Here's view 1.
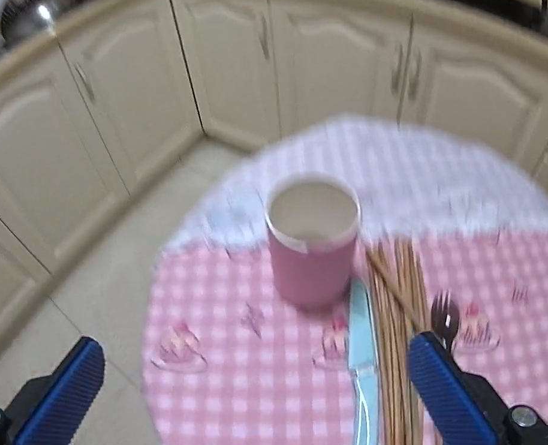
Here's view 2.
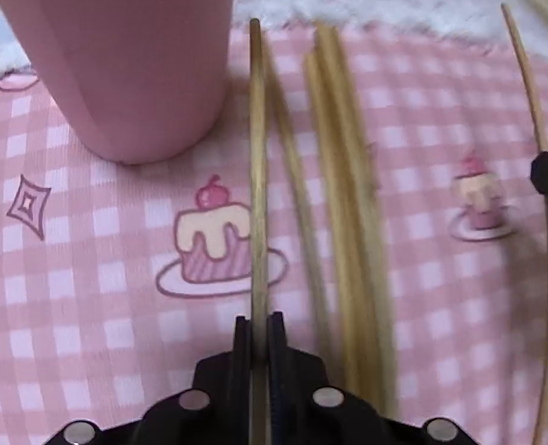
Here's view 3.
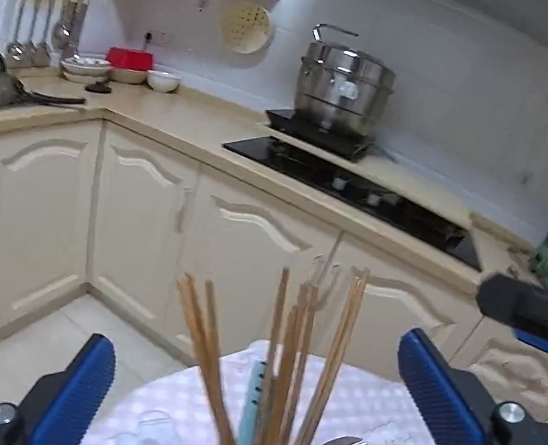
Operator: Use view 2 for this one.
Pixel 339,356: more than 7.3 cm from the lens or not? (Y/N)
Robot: Y
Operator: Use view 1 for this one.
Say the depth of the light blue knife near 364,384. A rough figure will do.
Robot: 31 cm
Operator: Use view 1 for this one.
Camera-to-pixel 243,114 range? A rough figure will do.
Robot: 133 cm
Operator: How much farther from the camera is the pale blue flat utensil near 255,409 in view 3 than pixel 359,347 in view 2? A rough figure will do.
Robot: 9 cm
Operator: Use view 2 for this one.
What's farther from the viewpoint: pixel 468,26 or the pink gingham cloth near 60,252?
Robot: pixel 468,26
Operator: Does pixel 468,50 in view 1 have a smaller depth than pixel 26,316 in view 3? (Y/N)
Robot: Y
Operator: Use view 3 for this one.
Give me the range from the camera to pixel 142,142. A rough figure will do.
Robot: 103 cm
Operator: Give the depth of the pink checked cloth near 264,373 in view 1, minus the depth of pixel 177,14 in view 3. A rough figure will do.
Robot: -115 cm
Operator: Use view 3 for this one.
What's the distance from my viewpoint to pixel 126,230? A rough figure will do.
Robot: 116 cm
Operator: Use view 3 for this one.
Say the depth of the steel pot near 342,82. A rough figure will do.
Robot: 94 cm
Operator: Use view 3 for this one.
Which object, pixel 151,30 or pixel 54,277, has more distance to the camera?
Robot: pixel 151,30
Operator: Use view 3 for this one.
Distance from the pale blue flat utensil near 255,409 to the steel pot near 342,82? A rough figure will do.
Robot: 89 cm
